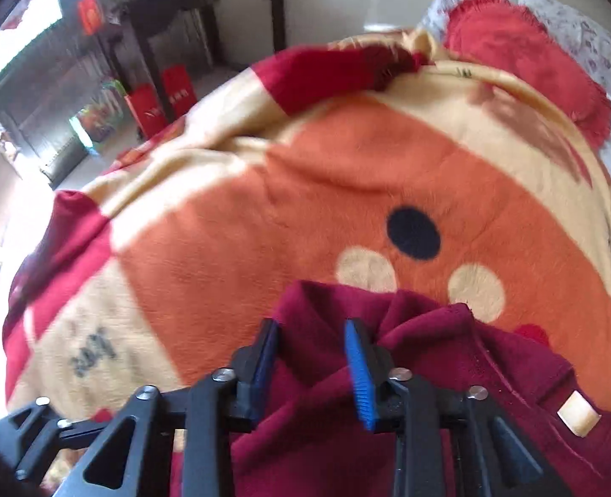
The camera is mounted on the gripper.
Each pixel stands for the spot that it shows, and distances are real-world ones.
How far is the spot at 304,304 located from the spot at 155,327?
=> Roughly 0.097 metres.
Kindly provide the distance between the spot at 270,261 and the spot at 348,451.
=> Roughly 0.109 metres.
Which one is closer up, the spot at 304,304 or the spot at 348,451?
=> The spot at 348,451.
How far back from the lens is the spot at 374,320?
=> Roughly 0.121 metres.
